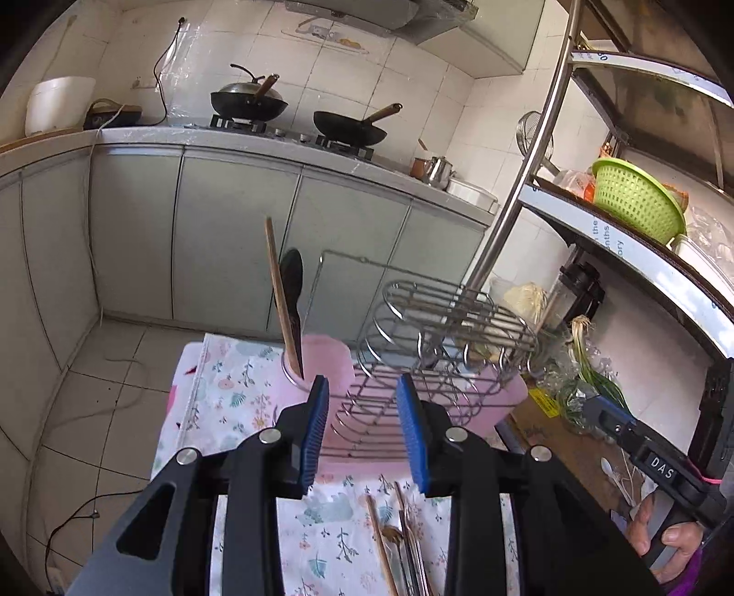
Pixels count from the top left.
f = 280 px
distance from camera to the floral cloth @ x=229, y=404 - 32.1 cm.
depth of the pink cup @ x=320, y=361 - 23.0 cm.
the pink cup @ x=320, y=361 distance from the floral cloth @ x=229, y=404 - 18.3 cm.
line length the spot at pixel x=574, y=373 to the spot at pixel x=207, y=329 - 119.9 cm.
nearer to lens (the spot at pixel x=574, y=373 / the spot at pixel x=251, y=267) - The spot at pixel x=574, y=373.
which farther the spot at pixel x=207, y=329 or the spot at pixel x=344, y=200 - The spot at pixel x=207, y=329.
